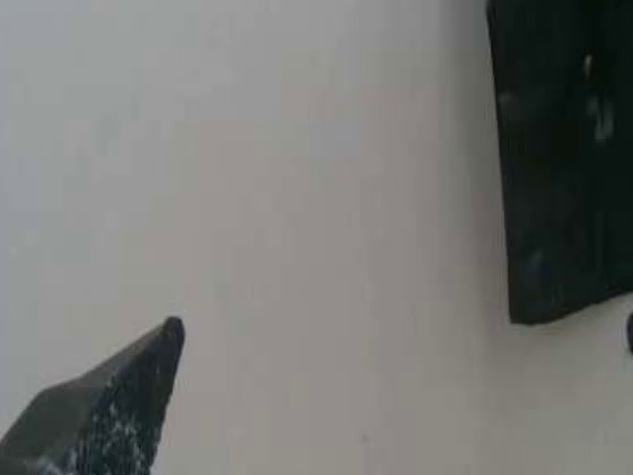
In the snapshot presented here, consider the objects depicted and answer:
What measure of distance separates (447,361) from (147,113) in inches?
11.70

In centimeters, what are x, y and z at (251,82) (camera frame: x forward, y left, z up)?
(44.6, 5.1, 9.0)

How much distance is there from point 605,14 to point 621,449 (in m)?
0.29

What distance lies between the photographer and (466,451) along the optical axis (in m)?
0.49

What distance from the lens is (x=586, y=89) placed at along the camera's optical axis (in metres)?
0.41

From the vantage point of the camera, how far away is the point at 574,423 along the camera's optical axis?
48.2cm

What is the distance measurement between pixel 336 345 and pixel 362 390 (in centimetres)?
4.0

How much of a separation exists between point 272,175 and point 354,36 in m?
0.10

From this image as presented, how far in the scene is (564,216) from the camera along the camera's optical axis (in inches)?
16.95

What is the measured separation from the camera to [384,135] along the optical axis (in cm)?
44.7

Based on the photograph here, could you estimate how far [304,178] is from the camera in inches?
17.97

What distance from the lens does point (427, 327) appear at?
0.48m

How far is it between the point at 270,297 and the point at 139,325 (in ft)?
0.38

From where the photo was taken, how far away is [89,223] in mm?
475

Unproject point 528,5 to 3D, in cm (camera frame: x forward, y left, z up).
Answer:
(37.6, -14.7, 12.0)

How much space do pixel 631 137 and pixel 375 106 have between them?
0.673ft

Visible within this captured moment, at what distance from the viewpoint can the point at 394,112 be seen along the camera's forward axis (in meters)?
0.44

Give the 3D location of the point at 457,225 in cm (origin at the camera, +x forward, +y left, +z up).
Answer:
(46.2, -12.0, 0.7)
